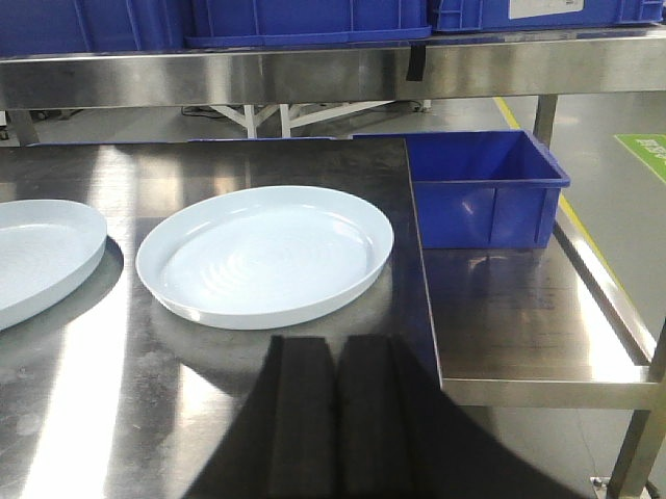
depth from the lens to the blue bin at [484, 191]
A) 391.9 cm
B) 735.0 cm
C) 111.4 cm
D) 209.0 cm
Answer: C
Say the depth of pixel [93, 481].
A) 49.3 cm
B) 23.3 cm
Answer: B
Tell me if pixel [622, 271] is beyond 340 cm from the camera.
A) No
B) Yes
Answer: A
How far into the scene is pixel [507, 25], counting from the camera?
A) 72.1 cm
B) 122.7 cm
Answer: A
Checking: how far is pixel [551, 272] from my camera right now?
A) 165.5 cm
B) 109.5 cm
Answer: B
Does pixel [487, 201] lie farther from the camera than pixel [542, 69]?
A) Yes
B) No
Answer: A
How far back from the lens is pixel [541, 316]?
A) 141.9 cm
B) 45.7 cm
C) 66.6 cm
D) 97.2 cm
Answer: D
